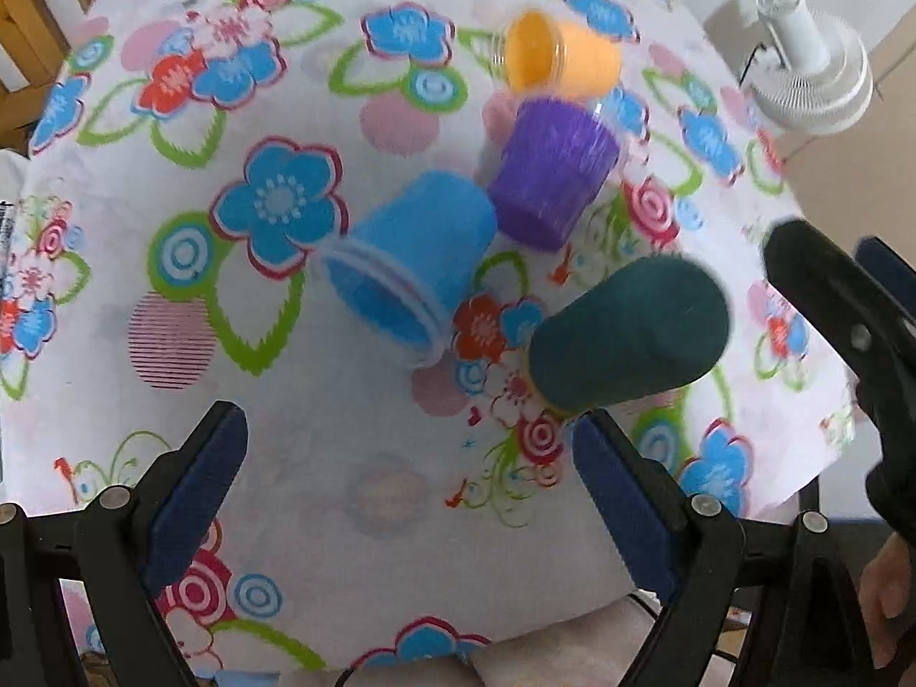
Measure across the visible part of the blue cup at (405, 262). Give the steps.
Actual size: about 9.2 cm
Edges: (366, 320), (464, 177)
Size in the image = sqrt((464 - 366)^2 + (320 - 177)^2) = 173 px
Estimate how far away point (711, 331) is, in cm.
14.5
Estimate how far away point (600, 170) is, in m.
0.228
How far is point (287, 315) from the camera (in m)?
0.239
